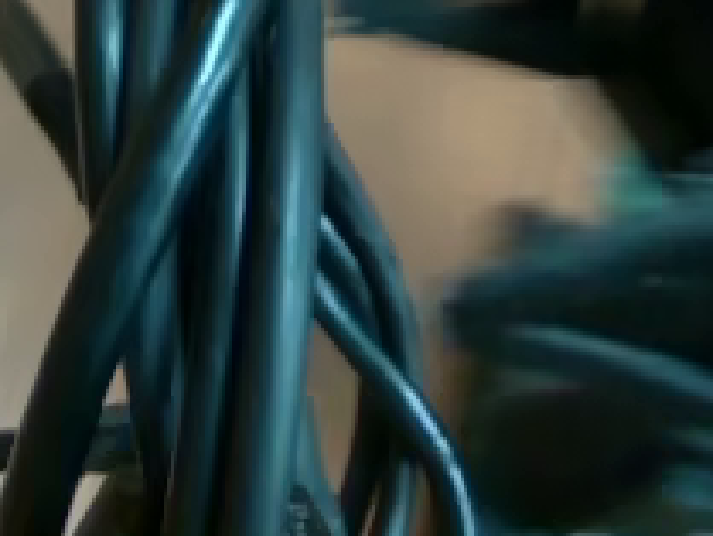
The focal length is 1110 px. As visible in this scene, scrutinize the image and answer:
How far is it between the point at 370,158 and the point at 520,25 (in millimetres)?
292

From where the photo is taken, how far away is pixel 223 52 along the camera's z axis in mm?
79

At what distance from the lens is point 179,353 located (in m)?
0.08

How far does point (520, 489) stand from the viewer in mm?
468

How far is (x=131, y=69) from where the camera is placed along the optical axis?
0.08 metres

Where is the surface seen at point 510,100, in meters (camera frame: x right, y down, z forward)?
(0.087, -0.097, 0.646)

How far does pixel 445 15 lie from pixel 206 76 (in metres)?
0.20

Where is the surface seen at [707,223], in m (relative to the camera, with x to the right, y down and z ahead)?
(0.055, -0.008, 0.184)

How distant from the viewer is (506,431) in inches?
18.39

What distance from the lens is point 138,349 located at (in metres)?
0.08

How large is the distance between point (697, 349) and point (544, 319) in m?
0.03

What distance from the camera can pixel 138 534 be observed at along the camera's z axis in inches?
3.21

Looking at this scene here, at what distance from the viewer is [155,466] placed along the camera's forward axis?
8.0 centimetres

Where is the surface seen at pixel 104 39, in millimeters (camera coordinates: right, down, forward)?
(-19, -17, 82)

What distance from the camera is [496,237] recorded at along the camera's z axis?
0.59 meters
